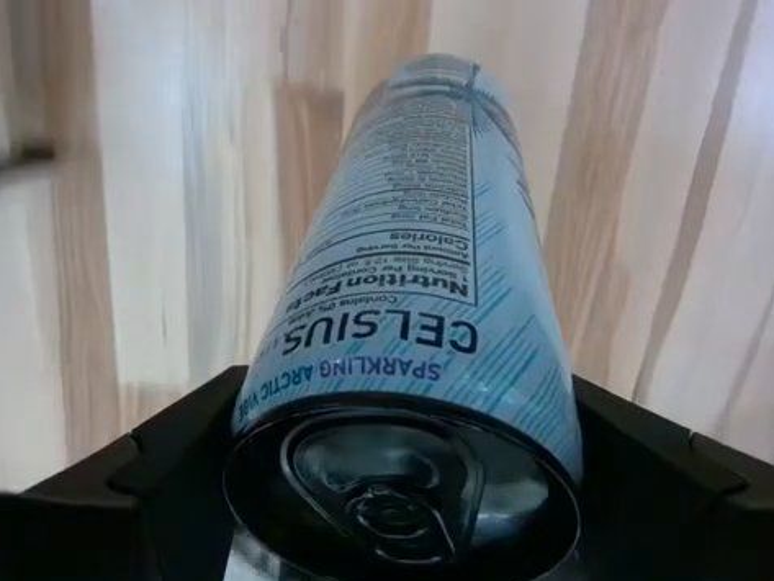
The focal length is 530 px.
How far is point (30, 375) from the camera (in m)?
0.289
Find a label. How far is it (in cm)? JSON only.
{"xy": [413, 316], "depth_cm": 7.7}
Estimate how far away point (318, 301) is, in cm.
8.5
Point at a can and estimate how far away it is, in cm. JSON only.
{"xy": [401, 475], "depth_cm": 7.8}
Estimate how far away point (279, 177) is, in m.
0.269
